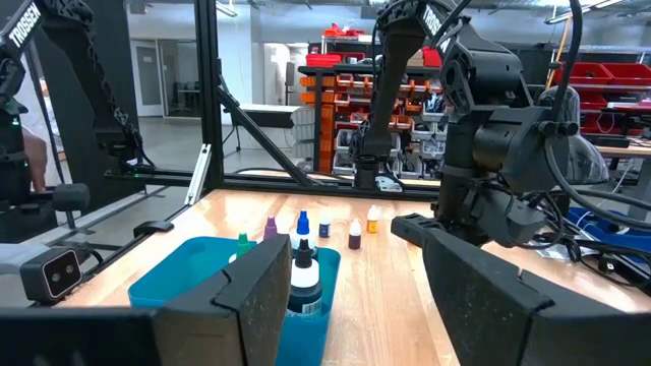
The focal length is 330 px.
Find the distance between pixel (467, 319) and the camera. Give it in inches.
3
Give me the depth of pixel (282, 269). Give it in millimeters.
85
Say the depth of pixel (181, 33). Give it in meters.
4.56
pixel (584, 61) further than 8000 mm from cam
No.
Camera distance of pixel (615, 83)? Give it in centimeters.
322
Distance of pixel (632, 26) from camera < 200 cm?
No.
